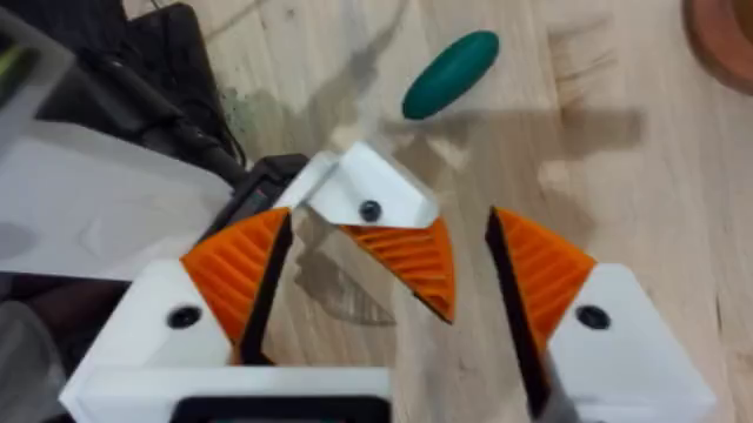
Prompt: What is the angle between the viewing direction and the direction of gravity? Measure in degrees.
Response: 18 deg

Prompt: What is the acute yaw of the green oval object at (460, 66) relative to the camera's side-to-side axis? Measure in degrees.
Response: 43 deg

